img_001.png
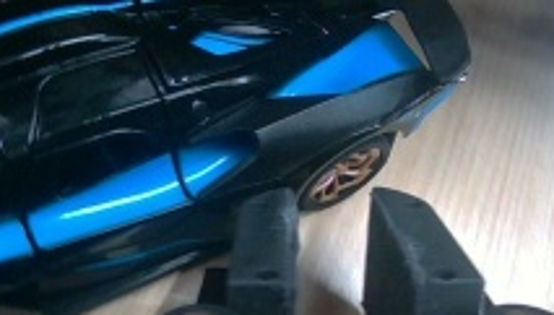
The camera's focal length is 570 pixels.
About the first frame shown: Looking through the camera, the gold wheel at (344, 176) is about 11.1 centimeters away.
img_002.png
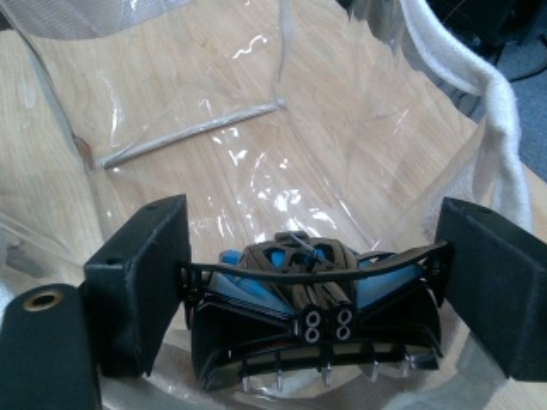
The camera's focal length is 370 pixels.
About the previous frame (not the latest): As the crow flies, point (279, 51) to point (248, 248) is 3.8 centimeters.
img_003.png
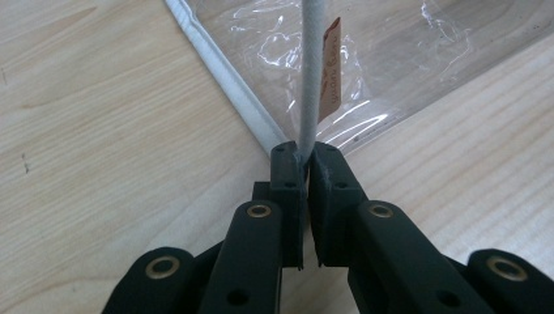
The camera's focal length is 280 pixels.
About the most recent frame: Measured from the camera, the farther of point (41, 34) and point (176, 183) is point (41, 34).
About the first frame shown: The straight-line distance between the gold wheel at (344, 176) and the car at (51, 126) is 5.4 centimeters.
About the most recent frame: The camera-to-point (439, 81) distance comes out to 12.9 centimeters.
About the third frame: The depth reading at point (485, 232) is 10.3 centimeters.
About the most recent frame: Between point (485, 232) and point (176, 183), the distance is 12.5 centimeters.
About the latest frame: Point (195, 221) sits 11.9 centimeters from the camera.
